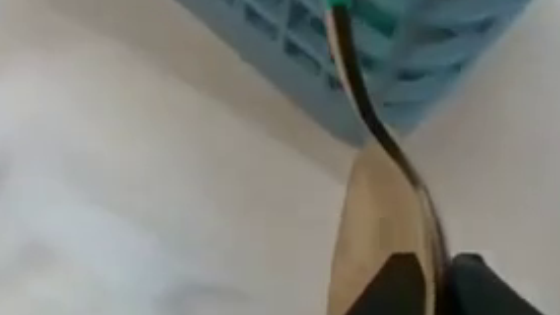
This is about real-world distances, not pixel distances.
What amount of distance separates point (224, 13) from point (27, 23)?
47 mm

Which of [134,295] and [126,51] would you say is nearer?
[134,295]

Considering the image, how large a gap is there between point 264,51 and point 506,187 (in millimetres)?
68

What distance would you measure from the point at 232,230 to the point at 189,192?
13 mm

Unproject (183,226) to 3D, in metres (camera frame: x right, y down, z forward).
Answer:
(-0.021, 0.015, 0.150)

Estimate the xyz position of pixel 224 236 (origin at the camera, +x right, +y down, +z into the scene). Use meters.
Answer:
(-0.012, 0.018, 0.149)

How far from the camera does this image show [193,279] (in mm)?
146

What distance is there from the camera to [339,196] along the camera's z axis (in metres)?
0.154

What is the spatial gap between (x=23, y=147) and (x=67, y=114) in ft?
0.039

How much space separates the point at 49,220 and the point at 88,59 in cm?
4.0

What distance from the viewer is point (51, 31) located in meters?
0.165

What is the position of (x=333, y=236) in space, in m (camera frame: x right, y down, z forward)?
(0.013, 0.018, 0.150)

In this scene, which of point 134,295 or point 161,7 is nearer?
point 134,295

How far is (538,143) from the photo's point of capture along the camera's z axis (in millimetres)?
160

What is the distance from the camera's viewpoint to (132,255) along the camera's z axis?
147 millimetres

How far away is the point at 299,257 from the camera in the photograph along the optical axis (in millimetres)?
148

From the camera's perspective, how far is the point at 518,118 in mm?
162

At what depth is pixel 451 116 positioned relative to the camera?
16.2 centimetres

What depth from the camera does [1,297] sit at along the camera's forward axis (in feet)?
0.469
